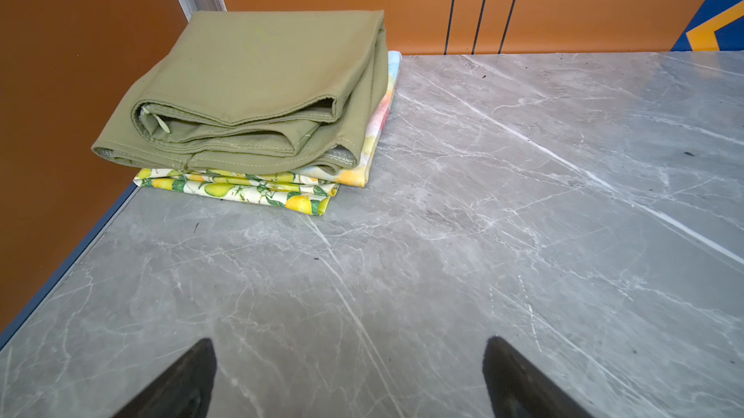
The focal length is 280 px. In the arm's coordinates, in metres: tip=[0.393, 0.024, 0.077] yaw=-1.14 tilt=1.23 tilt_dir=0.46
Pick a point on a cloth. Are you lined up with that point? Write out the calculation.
Cloth: at (263, 92)
Going straight down, the gripper lands at: (361, 392)
Gap right in the picture ≈ -0.071 m
Gap up in the picture ≈ 0.177 m
Picture right, in the arm's axes = (cos(yaw), sin(yaw)) = (cos(-1.14), sin(-1.14)) = (0.418, -0.909)
Picture up, in the arm's axes = (-sin(yaw), cos(yaw)) = (0.909, 0.418)
Move = gap right × picture right + gap up × picture up = -0.071 × (0.418, -0.909) + 0.177 × (0.909, 0.418) = (0.131, 0.139) m
New position = tip + move = (0.393, 0.024) + (0.131, 0.139) = (0.524, 0.163) m
Length of the move = √(0.131² + 0.139²) = 0.191 m
Lined up (within 0.02 m)? 0.191 ≥ 0.02, so no
